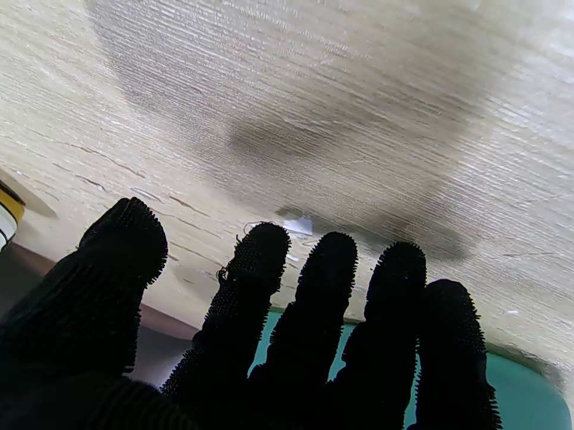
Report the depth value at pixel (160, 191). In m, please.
0.171
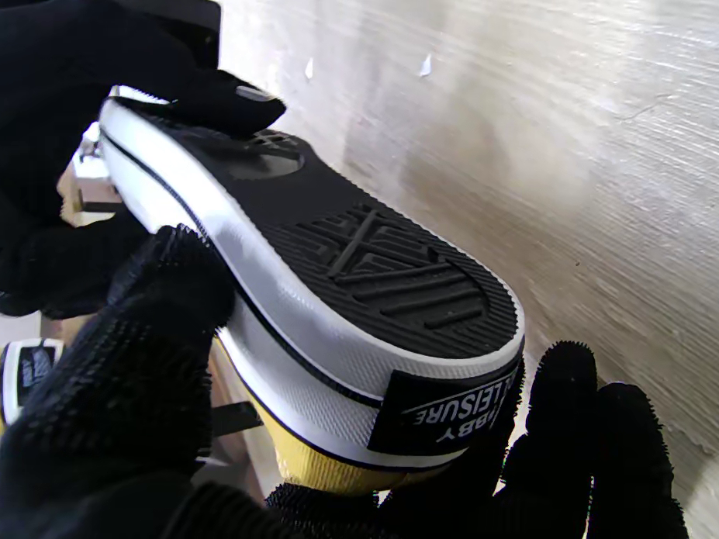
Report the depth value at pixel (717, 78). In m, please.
0.100
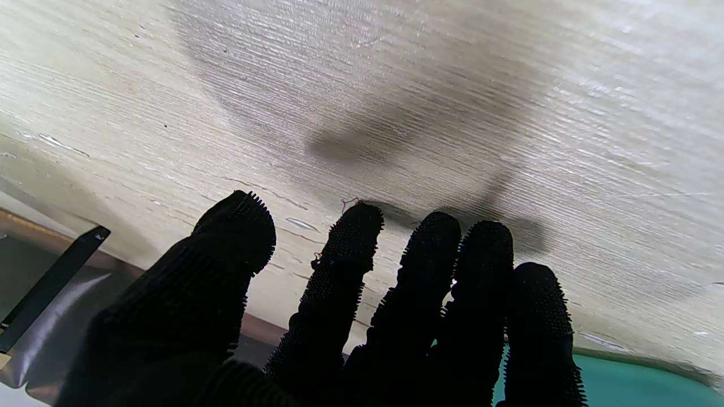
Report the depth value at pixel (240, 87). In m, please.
0.105
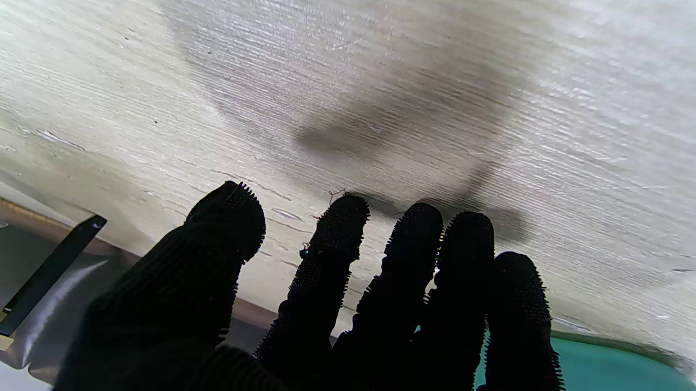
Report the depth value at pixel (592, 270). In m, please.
0.118
